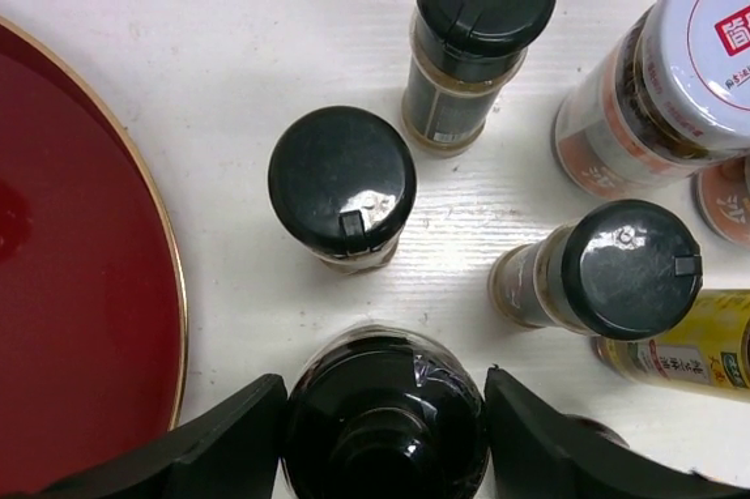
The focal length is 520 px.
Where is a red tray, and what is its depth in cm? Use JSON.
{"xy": [84, 329], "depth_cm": 23.4}
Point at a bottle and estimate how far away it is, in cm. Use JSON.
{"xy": [383, 456], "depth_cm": 10.1}
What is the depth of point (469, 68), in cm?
15.9
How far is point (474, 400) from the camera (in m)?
0.129
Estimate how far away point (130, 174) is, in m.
0.232
